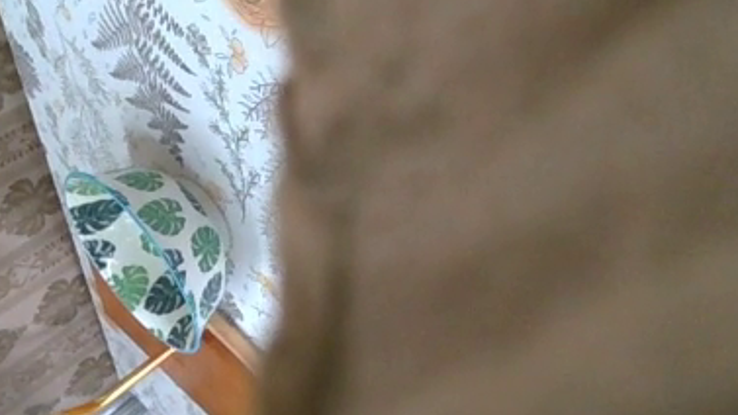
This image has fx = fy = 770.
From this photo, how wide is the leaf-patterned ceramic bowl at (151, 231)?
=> 9.4 centimeters wide.
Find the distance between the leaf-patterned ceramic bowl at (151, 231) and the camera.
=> The depth is 38.8 centimeters.
